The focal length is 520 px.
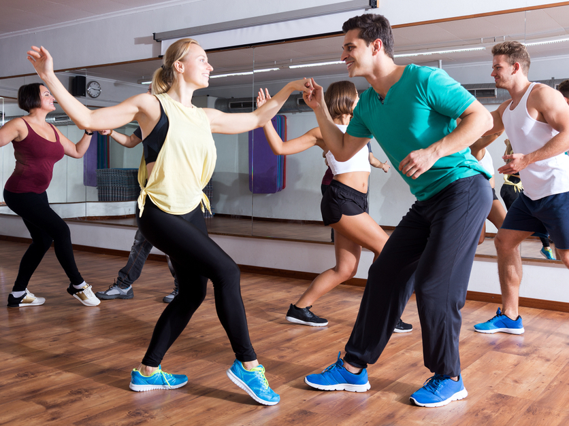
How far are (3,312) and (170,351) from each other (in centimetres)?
151

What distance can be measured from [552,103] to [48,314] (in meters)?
3.28

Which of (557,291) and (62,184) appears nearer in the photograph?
(557,291)

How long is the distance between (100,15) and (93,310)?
3992mm

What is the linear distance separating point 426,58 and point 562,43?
1.00 meters

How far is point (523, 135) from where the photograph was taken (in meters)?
2.78

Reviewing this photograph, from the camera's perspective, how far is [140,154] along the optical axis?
592cm

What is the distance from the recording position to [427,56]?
420 cm

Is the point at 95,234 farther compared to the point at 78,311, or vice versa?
the point at 95,234

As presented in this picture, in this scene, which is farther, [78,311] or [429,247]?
[78,311]

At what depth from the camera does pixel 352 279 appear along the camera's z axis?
15.0 ft

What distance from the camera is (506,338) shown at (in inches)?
120

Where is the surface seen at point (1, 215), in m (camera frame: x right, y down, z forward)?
(-4.05, 0.03, 7.48)

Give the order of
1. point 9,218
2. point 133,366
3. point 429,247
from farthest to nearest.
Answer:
1. point 9,218
2. point 133,366
3. point 429,247

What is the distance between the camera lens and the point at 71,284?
12.1 feet

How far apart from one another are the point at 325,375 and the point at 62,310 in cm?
216

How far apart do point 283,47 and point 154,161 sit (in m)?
3.22

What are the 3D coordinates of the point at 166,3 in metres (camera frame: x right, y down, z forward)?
(-1.26, -2.25, 5.57)

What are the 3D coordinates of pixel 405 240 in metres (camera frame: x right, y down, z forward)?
(0.48, 0.11, 2.08)

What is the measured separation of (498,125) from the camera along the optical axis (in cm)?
298

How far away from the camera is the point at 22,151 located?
3.54 metres

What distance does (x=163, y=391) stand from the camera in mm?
2194

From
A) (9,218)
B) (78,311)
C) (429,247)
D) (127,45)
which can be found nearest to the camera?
(429,247)
